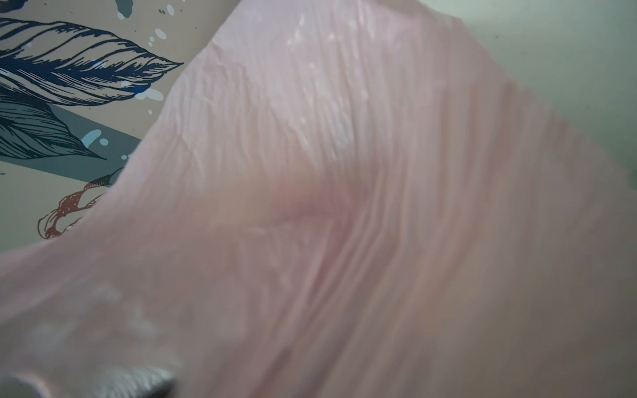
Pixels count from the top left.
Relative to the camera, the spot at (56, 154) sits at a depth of 31 cm.
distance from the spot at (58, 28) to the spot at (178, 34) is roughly 14 cm
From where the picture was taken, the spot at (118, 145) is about 36 cm away.
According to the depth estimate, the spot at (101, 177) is 35 cm from the camera.
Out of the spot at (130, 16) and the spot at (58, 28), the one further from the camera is the spot at (130, 16).
